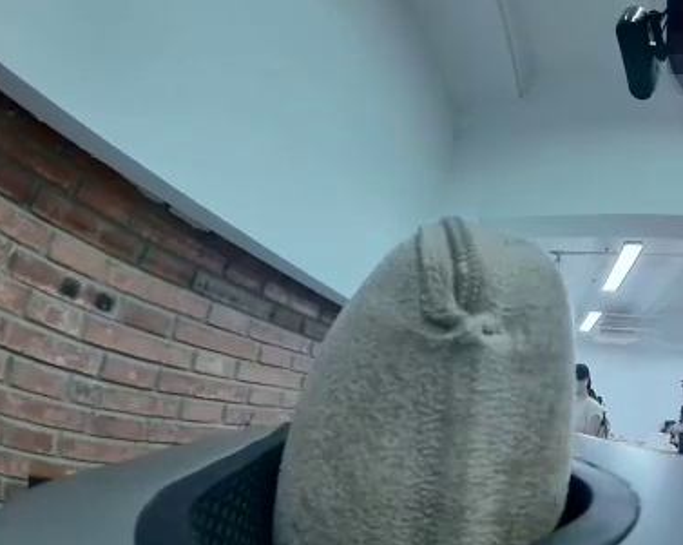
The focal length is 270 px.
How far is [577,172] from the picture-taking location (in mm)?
1104

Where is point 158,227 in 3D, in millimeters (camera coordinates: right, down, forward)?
(-402, -102, 565)

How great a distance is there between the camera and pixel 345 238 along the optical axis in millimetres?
839

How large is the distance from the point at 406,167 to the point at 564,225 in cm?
91.1

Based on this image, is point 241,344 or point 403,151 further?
point 403,151

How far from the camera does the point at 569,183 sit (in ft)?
3.639

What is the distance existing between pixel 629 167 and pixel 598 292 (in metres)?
2.901

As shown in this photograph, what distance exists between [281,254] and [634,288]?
4.372 metres

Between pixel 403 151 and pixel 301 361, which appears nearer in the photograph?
pixel 301 361

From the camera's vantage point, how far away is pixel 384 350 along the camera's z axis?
0.217 feet

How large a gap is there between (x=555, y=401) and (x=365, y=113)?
1.062 metres

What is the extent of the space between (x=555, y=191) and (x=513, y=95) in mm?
967

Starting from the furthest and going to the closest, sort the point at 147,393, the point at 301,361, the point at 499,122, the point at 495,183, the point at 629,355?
1. the point at 629,355
2. the point at 499,122
3. the point at 495,183
4. the point at 301,361
5. the point at 147,393

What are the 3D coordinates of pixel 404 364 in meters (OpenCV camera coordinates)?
(0.015, 0.023, 0.063)

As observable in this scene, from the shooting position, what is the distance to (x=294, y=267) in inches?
27.57

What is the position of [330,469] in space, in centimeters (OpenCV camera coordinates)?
(-0.4, 5.0, 6.1)

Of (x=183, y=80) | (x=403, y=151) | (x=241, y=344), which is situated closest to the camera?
(x=183, y=80)

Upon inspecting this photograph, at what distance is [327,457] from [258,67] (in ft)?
2.555

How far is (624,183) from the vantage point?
3.011ft

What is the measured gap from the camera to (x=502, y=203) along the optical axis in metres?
1.299

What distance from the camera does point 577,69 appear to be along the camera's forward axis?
1.274m

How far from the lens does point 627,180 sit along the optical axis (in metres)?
0.911

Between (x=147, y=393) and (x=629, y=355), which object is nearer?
(x=147, y=393)
